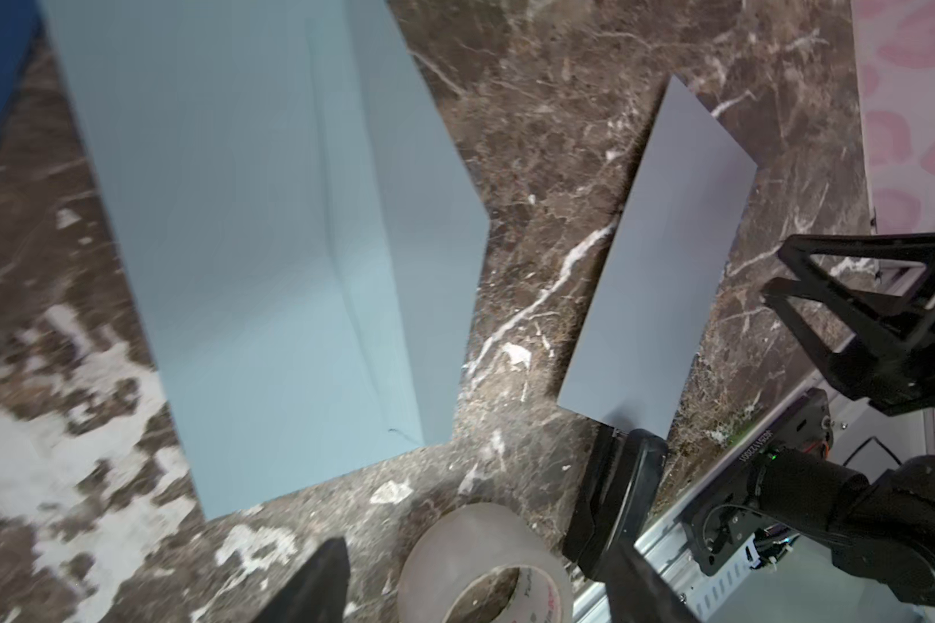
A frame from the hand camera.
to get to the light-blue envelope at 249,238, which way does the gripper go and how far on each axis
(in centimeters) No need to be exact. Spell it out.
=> eleven centimetres left, then five centimetres up, then twelve centimetres forward
